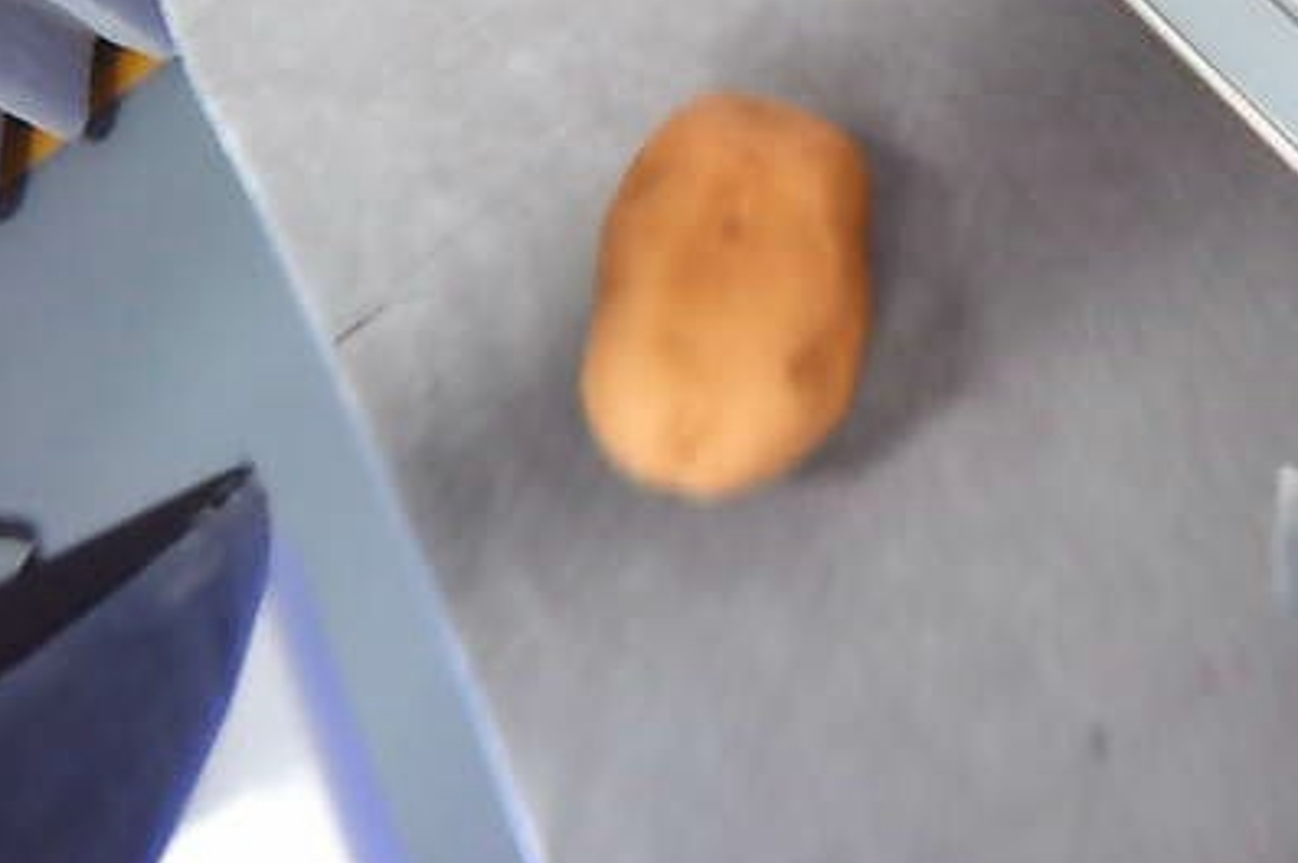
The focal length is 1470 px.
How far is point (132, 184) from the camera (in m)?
1.565
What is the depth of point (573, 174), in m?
0.393
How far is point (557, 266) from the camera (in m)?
0.385
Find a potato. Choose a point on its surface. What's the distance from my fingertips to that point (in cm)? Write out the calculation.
Where the fingertips would meet: pixel (799, 505), depth: about 13.4 cm
Potato: pixel (727, 338), depth: about 30.2 cm
Forward = object depth - fingertip depth = 30.2 - 13.4 = 16.8 cm
Right of the fingertips: about -1.5 cm
Down from the fingertips: about -0.2 cm
Distance = sqrt(forward^2 + right^2 + down^2) = sqrt(16.8^2 + (-1.5)^2 + (-0.2)^2) = 16.9 cm
